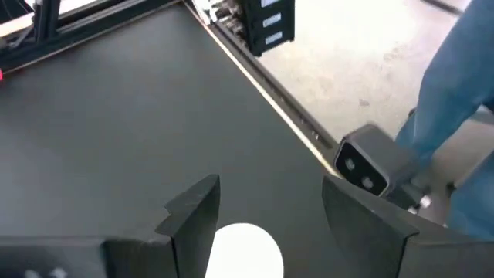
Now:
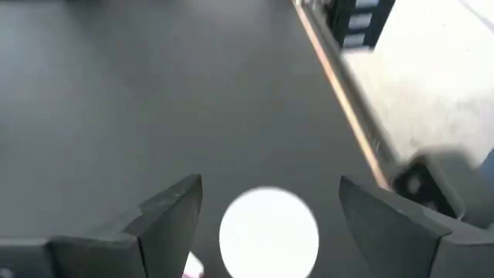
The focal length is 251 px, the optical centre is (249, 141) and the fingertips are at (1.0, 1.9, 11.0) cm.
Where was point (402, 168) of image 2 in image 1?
[338, 152]
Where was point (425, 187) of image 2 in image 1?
[358, 164]
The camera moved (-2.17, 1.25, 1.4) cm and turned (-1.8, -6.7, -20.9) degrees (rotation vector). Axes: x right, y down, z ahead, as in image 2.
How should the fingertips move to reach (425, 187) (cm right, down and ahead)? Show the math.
Same point in image 1: (358, 164)
Lens distortion: small
With the camera's turn undone = (358, 164) rotated by (1.8, 6.7, 20.9) degrees = (378, 202)
Shift in x = 378 − 425 = -47 px
Pixels from centre = 378 − 249 = 129 px
Depth = (focal length × move right − pixels from centre × move ahead) / shift = (251 × (-2.17) − 129 × 1.4) / (-47) = (-544.67 − 180.6) / (-47) = -725.27 / (-47) = 15.4 cm
Right of the camera ≈ 11.0 cm
Down from the camera ≈ 2.9 cm
From the fingertips = (right, down, depth) − fingertips = (11.0, 2.9, 15.4) − (1.0, 1.9, 11.0) = (10.0, 1.0, 4.4) cm
Would the fingertips close on that exact spot? no
